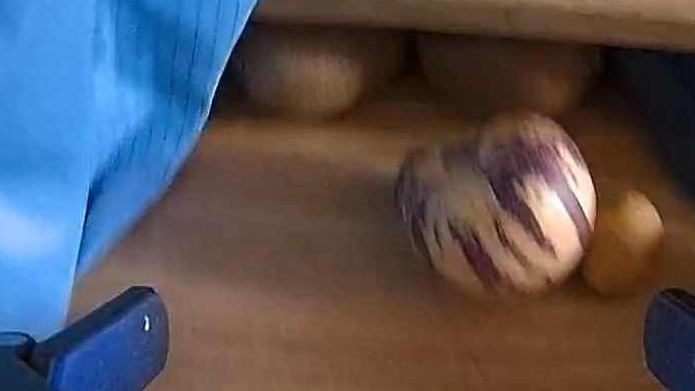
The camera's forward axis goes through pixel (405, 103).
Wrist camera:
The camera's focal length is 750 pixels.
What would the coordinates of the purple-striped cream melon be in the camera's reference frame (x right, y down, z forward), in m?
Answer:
[0.023, 0.024, 0.191]
